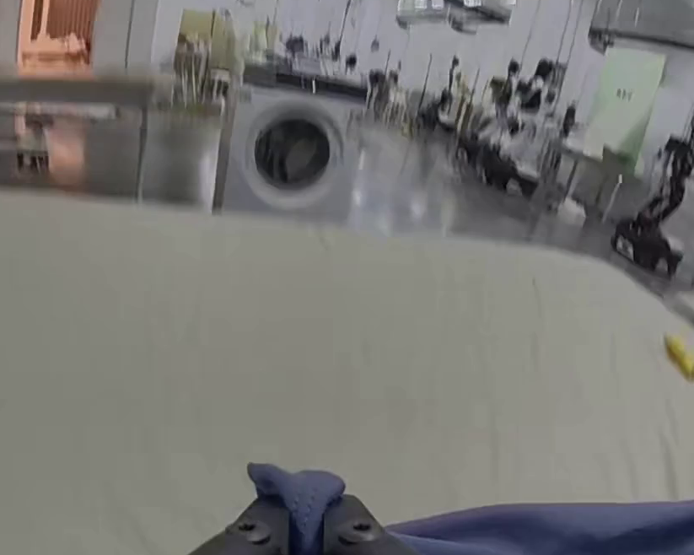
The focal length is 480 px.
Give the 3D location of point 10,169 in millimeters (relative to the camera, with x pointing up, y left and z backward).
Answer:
(721, 2158, -2534)

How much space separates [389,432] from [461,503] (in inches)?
4.57

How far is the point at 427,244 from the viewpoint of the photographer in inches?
43.38

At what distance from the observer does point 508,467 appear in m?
0.512

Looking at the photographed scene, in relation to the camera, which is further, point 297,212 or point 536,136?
point 536,136

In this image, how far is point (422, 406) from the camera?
1.899 ft

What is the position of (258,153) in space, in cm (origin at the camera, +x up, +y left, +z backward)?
(57.1, 40.1, -212.5)

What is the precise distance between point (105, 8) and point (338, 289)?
6.647 m

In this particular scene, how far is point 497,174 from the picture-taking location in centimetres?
508.7

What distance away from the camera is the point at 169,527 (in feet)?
1.126

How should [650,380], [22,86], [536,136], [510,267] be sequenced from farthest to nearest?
[536,136]
[22,86]
[510,267]
[650,380]

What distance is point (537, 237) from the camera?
3.956 m

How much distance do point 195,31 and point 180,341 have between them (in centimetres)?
760.4

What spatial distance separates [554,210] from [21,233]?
5350mm

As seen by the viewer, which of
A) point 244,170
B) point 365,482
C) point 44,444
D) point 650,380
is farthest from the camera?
point 244,170

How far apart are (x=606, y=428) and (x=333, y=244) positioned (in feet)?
1.992

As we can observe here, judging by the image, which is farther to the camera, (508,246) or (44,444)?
(508,246)

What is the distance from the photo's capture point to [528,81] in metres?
4.951

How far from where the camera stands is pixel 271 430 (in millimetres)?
479

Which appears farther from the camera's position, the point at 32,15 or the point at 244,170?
the point at 32,15

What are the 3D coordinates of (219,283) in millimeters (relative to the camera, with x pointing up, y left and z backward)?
(-9, 195, -715)

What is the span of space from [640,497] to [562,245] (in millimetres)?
3782

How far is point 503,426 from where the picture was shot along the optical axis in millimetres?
577
